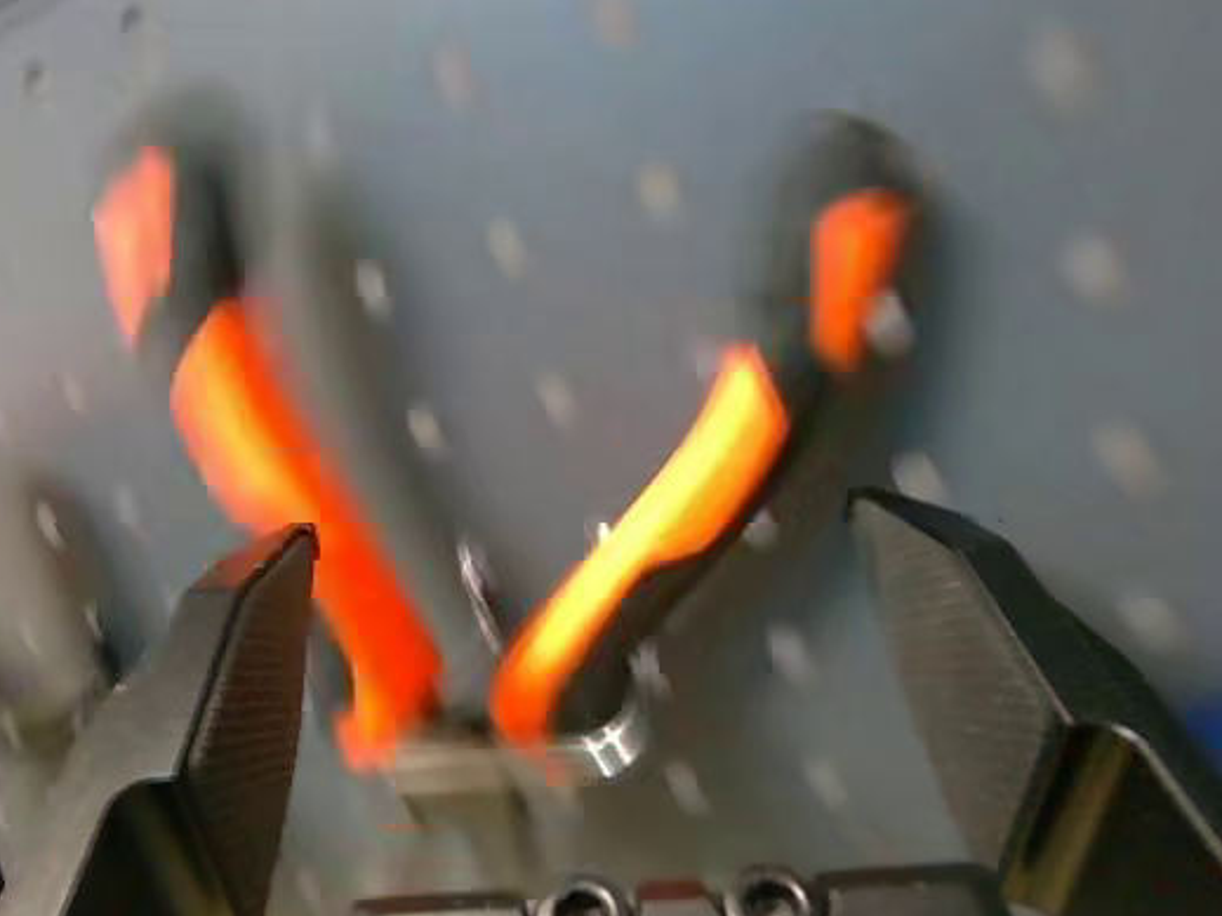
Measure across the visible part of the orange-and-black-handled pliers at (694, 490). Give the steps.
Real size: about 11.3 cm
Opposite edges: (544, 743), (900, 146)
Size in pixels = sqrt((900 - 544)^2 + (743 - 146)^2) = 695 px
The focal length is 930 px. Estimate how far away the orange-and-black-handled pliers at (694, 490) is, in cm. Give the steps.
Distance = focal length * real size / size in pixels = 930 * 11.3 / 695 = 15.1 cm
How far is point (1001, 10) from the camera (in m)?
0.13
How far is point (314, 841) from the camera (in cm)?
21.5
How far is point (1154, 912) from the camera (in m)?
0.08
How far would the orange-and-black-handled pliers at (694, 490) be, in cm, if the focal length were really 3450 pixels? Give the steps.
Distance = focal length * real size / size in pixels = 3450 * 11.3 / 695 = 56.1 cm
